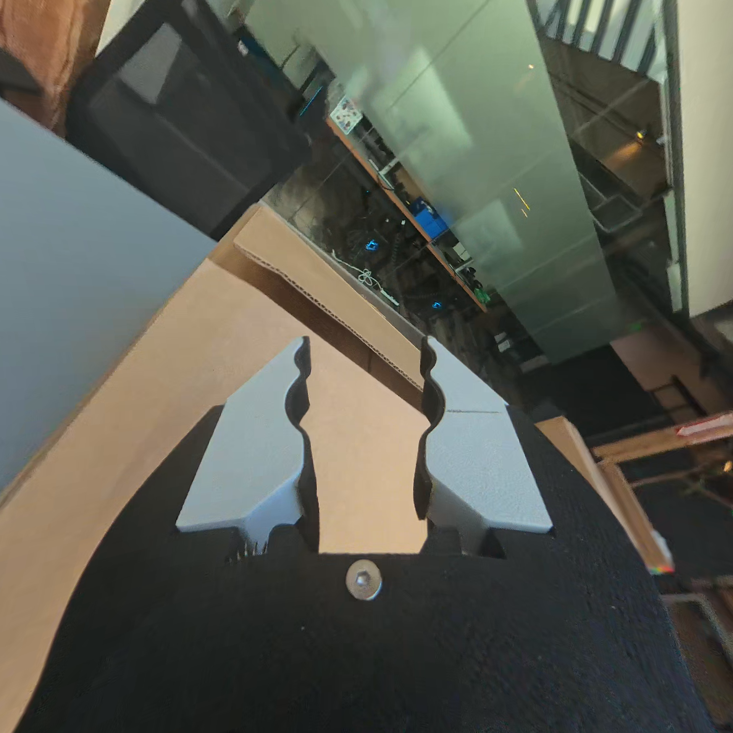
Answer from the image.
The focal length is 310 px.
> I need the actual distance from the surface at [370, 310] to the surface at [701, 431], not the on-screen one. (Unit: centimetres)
About 436.7 cm apart.
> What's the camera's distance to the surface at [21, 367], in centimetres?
Approximately 36.3 cm.
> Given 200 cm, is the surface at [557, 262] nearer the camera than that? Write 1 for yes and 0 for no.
0
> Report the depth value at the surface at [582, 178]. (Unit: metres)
The camera is 2.324 m from the surface at [582, 178].
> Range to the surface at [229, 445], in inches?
3.1 in, roughly.
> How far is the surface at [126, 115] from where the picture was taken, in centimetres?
I'd estimate 75.7 cm.
